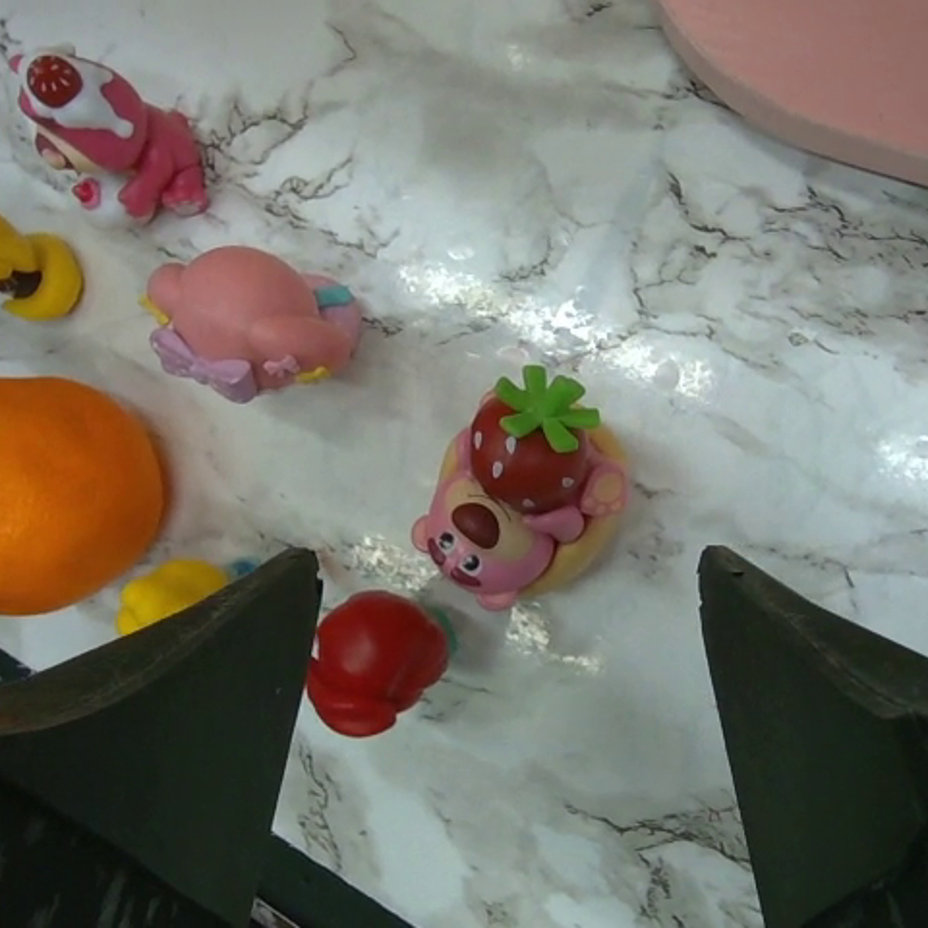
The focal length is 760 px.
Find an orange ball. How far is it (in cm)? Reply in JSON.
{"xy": [29, 493], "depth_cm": 21.0}
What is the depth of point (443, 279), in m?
0.244
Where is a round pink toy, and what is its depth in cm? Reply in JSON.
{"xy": [260, 318], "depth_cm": 20.2}
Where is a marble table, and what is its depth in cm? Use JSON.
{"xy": [841, 385], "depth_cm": 21.1}
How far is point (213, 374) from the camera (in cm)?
20.3
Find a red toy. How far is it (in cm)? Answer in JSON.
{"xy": [374, 662], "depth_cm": 19.5}
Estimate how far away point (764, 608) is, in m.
0.108
